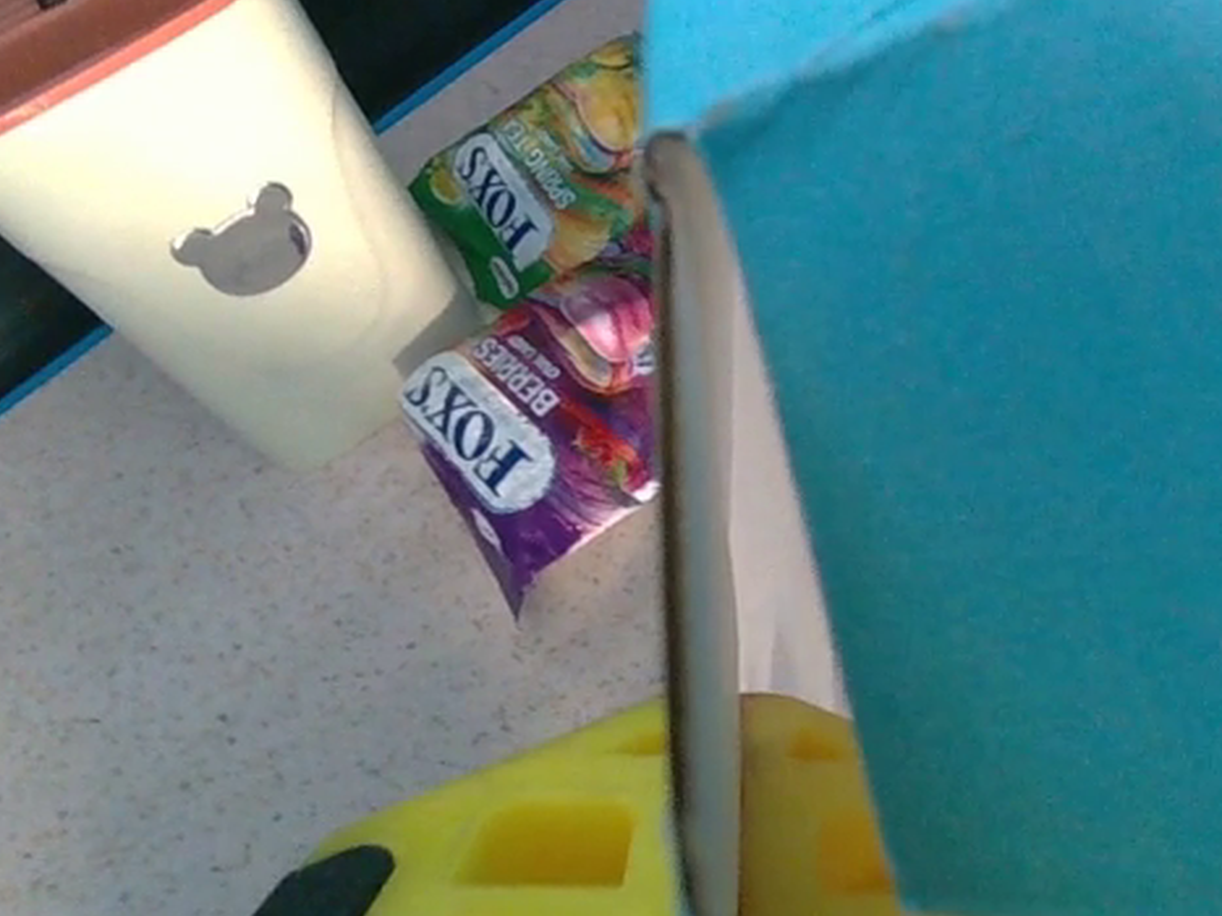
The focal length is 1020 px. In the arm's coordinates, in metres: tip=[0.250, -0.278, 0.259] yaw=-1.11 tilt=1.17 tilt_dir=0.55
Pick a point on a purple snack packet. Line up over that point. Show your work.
Purple snack packet: pixel (535, 414)
Going straight down, the gripper lands: below the image
Offset right in the image ≈ -0.121 m
Offset up in the image ≈ 0.204 m
Image right, in the arm's axes = (cos(yaw), sin(yaw)) = (cos(-1.11), sin(-1.11)) = (0.445, -0.896)
Image up, in the arm's axes = (-sin(yaw), cos(yaw)) = (0.896, 0.445)
Move = offset right × image right + offset up × image up = -0.121 × (0.445, -0.896) + 0.204 × (0.896, 0.445) = (0.129, 0.199) m
Goal = tip + move = (0.250, -0.278) + (0.129, 0.199) = (0.379, -0.079) m
Distance to move = √(0.129² + 0.199²) = 0.237 m
Lined up before the move (within 0.02 m)? 0.237 ≥ 0.02, so no
